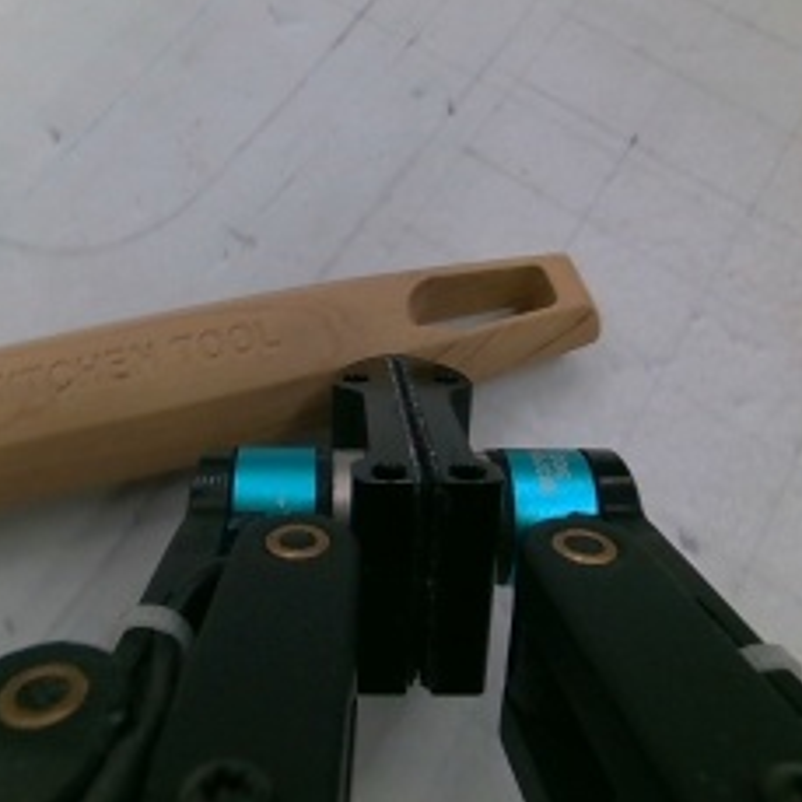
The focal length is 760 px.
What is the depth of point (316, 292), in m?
0.10
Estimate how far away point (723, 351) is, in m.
0.12
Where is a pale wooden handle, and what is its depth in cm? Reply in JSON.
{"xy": [124, 404], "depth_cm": 10.0}
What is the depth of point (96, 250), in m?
0.12
